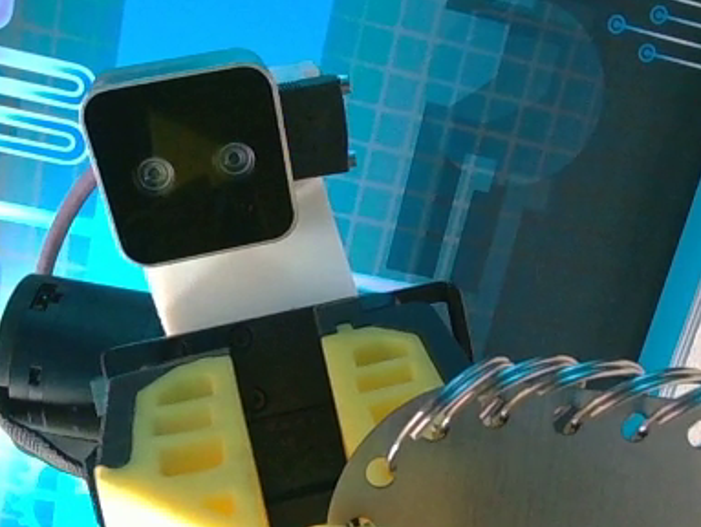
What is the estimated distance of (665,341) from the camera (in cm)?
75.8

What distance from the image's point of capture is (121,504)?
113 mm

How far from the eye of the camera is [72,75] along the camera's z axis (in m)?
0.685

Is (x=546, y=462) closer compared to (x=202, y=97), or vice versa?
(x=546, y=462)

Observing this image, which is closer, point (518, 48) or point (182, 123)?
point (182, 123)

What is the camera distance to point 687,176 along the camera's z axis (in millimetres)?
758

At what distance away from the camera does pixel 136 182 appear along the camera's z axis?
0.534ft

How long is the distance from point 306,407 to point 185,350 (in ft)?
0.104

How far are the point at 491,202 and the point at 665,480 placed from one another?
64.4 cm

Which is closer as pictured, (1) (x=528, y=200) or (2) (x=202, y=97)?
(2) (x=202, y=97)

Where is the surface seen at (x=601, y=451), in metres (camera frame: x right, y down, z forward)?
(0.041, 0.031, 0.116)

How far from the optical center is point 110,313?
25.2cm

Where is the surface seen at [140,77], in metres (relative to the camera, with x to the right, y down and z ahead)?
(-0.045, -0.040, 0.155)

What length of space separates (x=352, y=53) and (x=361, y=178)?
121mm

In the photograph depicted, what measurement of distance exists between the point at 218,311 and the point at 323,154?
47mm

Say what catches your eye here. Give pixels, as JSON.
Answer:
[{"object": "keyring", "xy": [617, 518]}]

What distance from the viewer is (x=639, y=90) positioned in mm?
734

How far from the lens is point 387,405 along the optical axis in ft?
0.427
